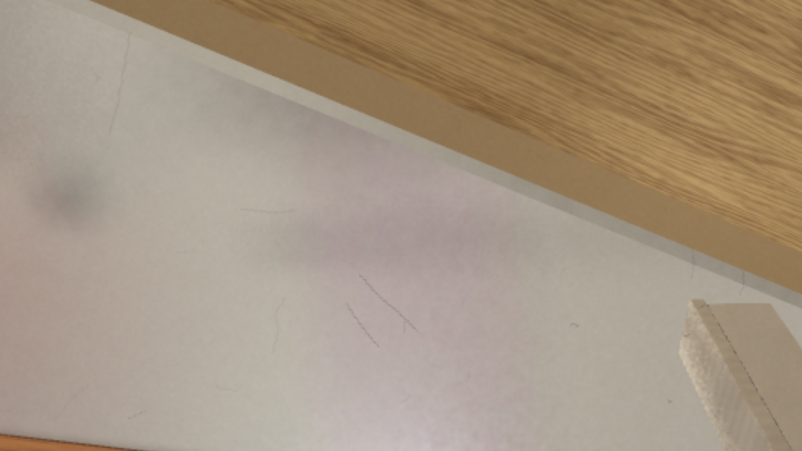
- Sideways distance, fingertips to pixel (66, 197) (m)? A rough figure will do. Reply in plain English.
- The left/right displacement of pixel (66, 197) relative to the tool tip is 0.05 metres left.
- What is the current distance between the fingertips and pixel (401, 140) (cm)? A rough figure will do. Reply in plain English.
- The distance from the fingertips to pixel (401, 140) is 3 centimetres.
